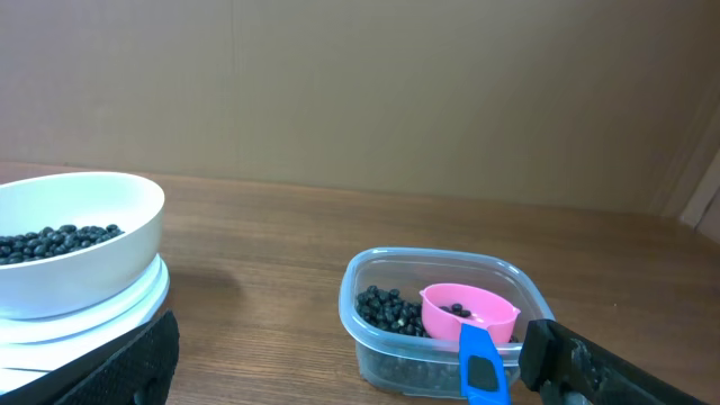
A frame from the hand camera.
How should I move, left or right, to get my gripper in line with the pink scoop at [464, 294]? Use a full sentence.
With respect to the fingers, the pink scoop at [464, 294] is located on the right.
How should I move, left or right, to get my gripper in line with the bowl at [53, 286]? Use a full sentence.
With respect to the fingers, the bowl at [53, 286] is located on the left.
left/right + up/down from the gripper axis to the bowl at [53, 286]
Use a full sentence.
The sideways and vertical offset from the gripper's axis to the bowl at [53, 286] is 21.2cm left and 8.7cm down.
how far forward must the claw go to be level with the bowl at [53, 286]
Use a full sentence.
To be level with the bowl at [53, 286], the gripper must still advance 13.1cm.
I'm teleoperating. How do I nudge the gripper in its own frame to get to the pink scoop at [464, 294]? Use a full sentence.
The hand-frame displacement from the fingertips to the pink scoop at [464, 294] is 9.5cm right, 13.9cm down and 19.1cm forward.
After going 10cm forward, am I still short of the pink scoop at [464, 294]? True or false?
true
